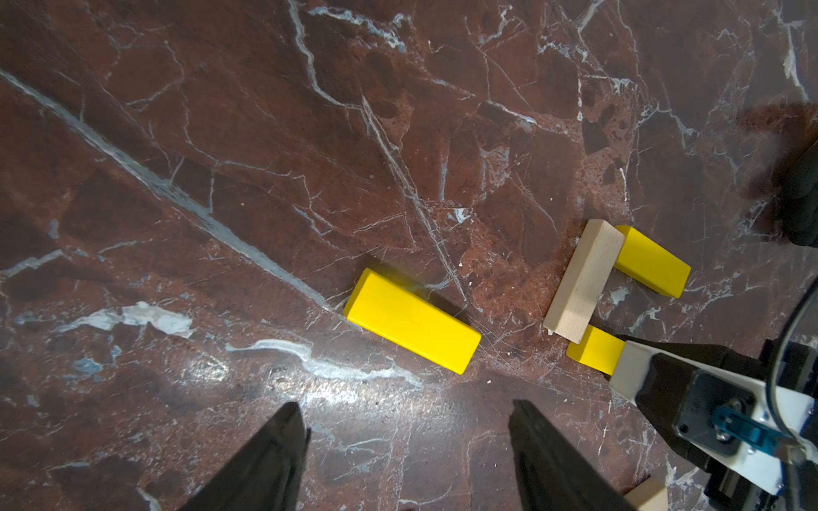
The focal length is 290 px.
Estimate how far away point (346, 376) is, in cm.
18.7
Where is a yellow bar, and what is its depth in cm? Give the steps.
Position in the image: (384, 309)
Edge pixels: (401, 345), (424, 301)
Size in the image = √((424 - 401)² + (345 - 301)²) = 50 px
True size ≈ 3.0 cm
Distance from the camera = focal length × true size / size in the image = 290 × 3.0 / 50 = 17.4 cm
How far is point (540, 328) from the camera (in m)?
0.233
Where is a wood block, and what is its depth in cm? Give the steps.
Position in the image: (594, 256)
Edge pixels: (560, 335), (609, 223)
Size in the image = √((609 - 560)² + (335 - 223)²) = 122 px
True size ≈ 8.9 cm
Distance from the camera = focal length × true size / size in the image = 290 × 8.9 / 122 = 21.2 cm
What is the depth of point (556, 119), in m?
0.212
